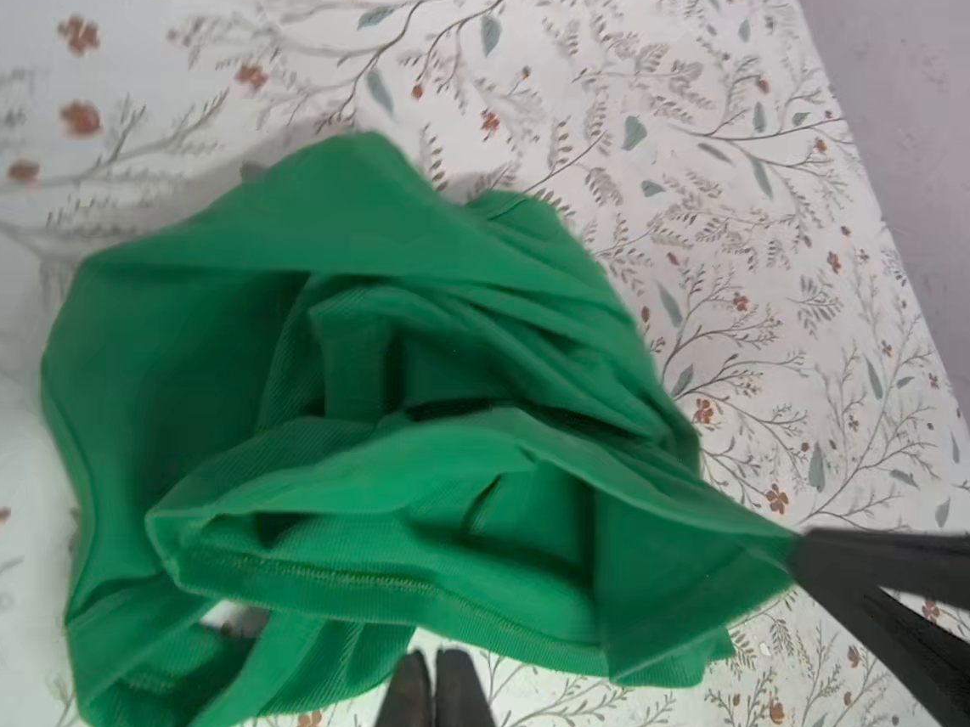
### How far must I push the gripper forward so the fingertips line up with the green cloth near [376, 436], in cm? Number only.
11.2

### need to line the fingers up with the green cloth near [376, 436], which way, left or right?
left

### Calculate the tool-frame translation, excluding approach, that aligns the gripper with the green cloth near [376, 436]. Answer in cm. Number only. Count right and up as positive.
[-2.1, -2.8]

